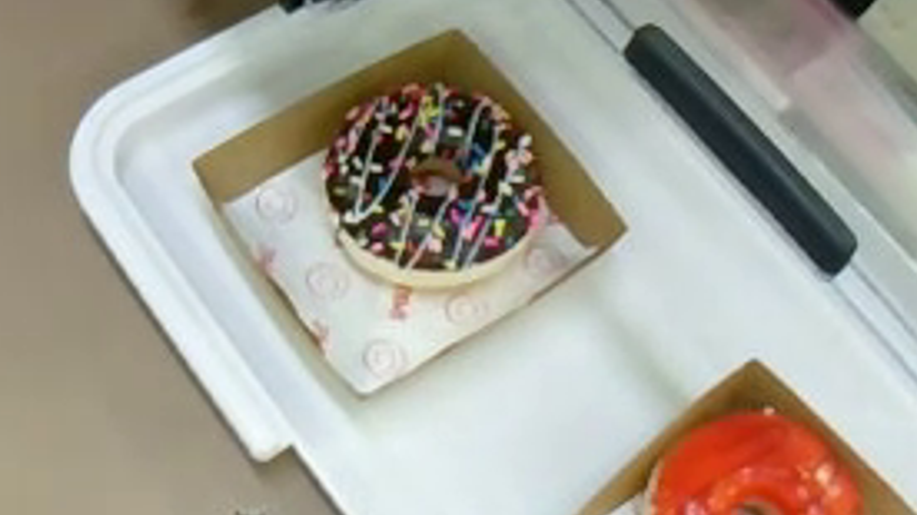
How much is the width of the sprinkled donut seen at (433, 171)? Use cm.
=> 9.0cm
How much is the distance from the sprinkled donut seen at (433, 171) to the cardboard tray seen at (752, 387)? Use cm.
=> 16.2cm
